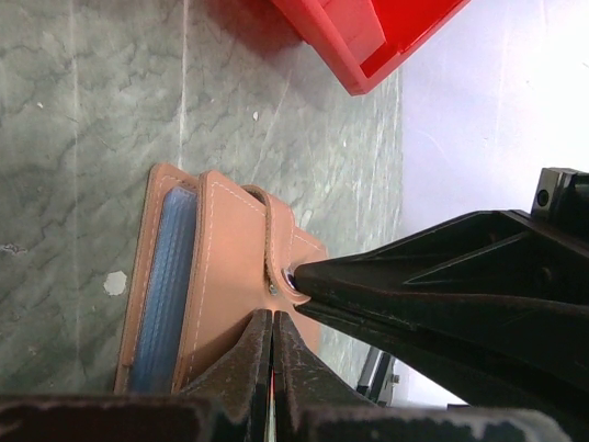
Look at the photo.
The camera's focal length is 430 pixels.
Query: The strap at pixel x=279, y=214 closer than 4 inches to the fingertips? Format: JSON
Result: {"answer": true}
